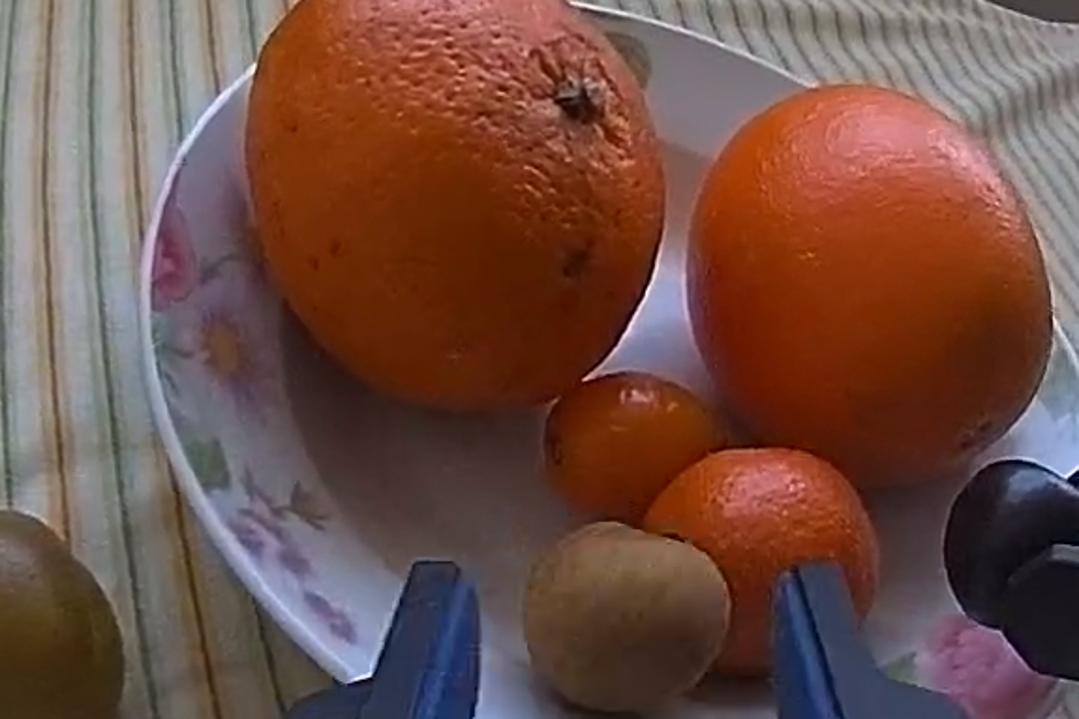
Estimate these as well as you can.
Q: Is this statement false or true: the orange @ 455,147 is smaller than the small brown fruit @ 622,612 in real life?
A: false
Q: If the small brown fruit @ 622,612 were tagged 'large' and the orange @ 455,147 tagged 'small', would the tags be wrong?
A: yes
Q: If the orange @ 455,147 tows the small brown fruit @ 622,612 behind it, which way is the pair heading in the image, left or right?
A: left
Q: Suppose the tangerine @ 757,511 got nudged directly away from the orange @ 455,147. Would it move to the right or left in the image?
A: right
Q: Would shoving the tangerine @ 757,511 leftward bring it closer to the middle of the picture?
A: yes
